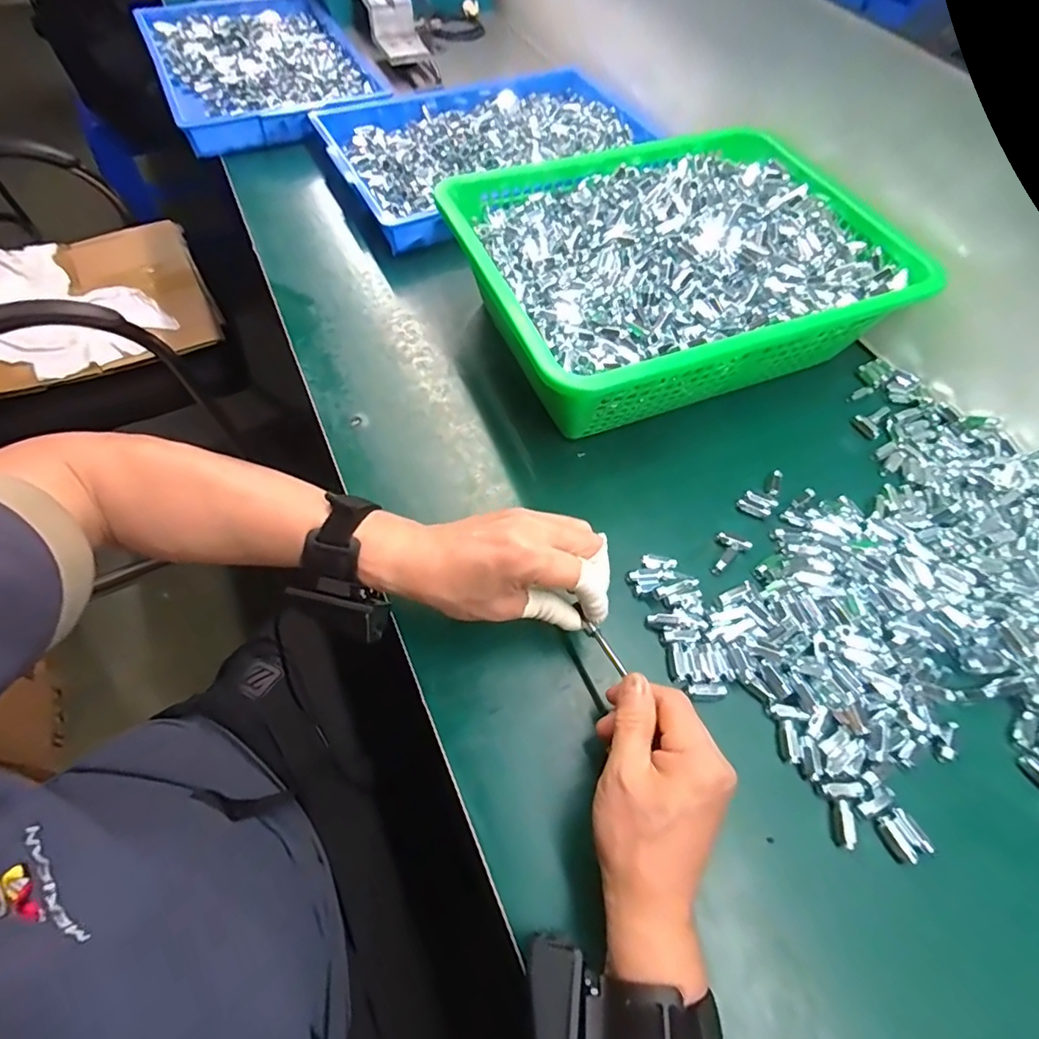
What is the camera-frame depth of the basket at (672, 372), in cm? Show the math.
Opposite edges: (533, 391), (940, 264)
Actual span across the line of sight ≈ 42.7 cm
Span in pixels = sqrt((940 - 533)^2 + (391 - 264)^2) = 426 px
Focal length ≈ 550 px
Depth = focal length * actual span / span in pixels = 550 * 42.7 / 426 = 55.1 cm
